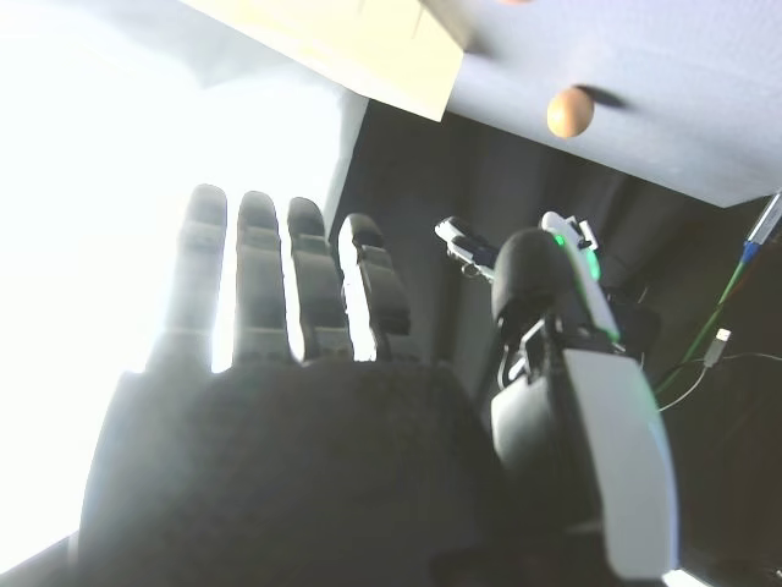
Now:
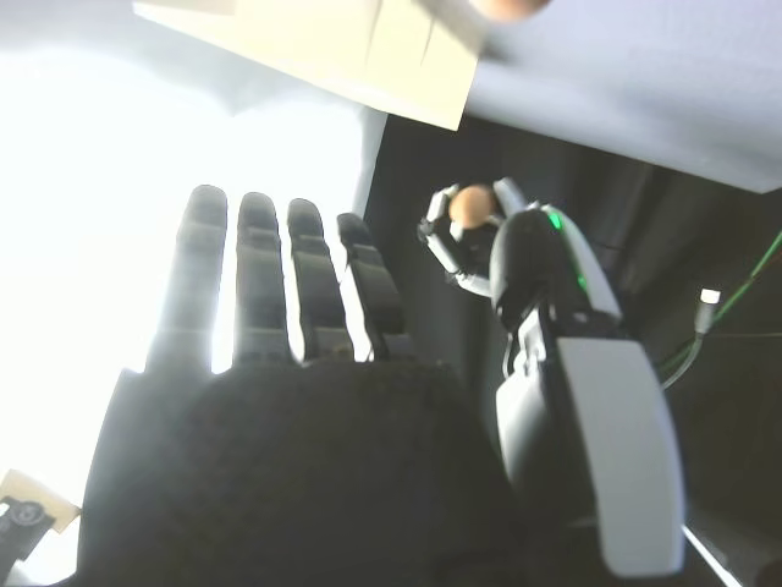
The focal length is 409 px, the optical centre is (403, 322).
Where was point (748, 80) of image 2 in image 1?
[725, 93]
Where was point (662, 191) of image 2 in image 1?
[633, 199]
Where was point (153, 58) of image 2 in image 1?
[125, 19]
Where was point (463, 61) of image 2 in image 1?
[451, 51]
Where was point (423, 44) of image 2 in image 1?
[411, 30]
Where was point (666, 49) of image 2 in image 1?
[650, 56]
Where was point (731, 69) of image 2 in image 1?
[710, 80]
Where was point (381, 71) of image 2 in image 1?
[368, 53]
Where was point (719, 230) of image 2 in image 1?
[683, 240]
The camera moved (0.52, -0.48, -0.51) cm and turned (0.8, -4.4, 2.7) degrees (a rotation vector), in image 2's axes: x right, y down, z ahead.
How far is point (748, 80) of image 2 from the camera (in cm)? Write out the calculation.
In image 1: (725, 93)
Lens distortion: too large to triangulate
Depth ≈ 31.1 cm
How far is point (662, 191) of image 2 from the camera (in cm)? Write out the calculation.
In image 1: (633, 199)
Lens distortion: small
Corrected for the turn = (633, 199) rotated by (-0.8, 4.4, -2.7) degrees = (669, 188)
Shift in x = 669 − 662 = 7 px, too small to triangulate
Depth ≈ 84.3 cm
